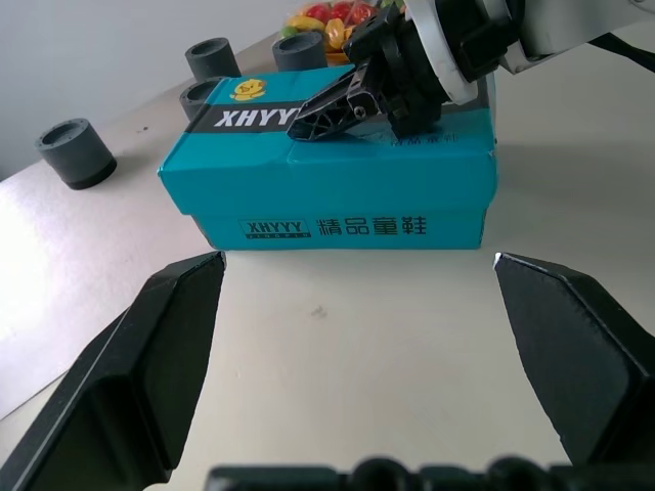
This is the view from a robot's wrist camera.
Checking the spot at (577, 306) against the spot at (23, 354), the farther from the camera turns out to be the spot at (23, 354).
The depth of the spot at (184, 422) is 7 cm.
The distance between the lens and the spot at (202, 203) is 30 cm.
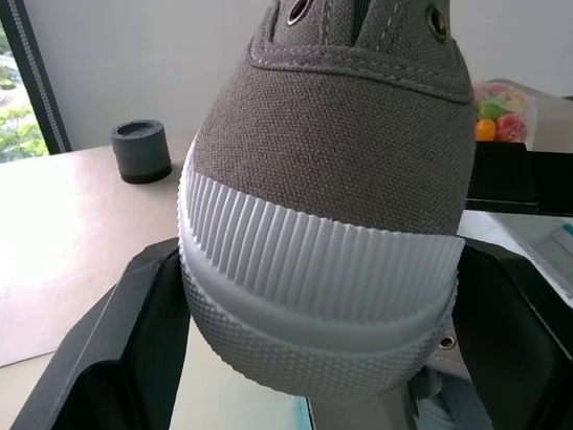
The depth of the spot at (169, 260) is 8 cm.
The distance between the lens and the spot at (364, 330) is 7 cm.
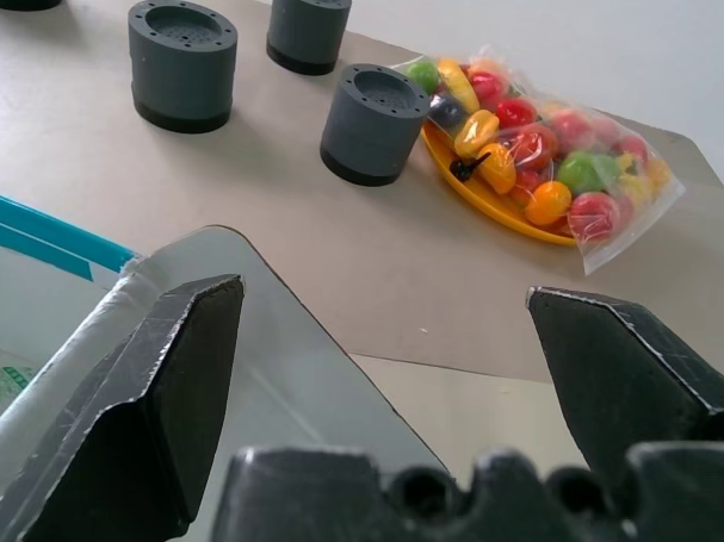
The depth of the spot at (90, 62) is 37 cm.
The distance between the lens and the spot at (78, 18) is 41 cm.
